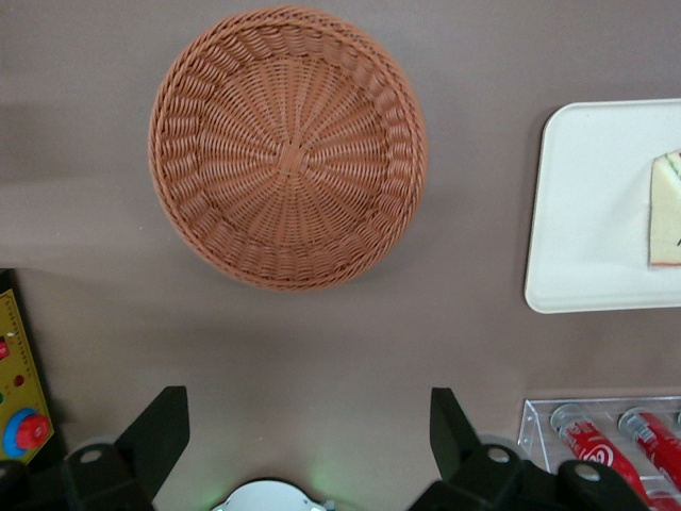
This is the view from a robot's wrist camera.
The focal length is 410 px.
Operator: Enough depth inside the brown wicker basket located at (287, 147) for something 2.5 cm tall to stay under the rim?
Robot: Yes.
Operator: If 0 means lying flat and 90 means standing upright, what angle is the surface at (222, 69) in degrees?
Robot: 57 degrees.
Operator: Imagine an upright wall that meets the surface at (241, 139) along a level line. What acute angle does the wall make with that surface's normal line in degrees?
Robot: 2 degrees.
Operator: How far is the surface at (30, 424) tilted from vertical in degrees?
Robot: 1 degree.
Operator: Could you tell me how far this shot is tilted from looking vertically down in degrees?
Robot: 19 degrees.
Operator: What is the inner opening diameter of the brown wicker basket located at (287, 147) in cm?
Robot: 27.2 cm.
